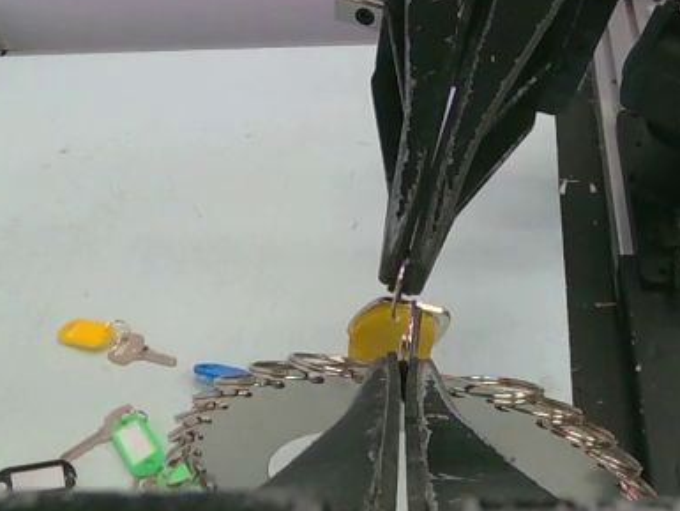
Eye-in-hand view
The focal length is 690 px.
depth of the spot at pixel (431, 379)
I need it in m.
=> 0.131
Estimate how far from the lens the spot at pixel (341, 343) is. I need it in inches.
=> 19.2
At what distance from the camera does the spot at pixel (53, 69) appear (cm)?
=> 80.5
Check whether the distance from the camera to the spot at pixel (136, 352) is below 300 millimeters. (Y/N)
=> N
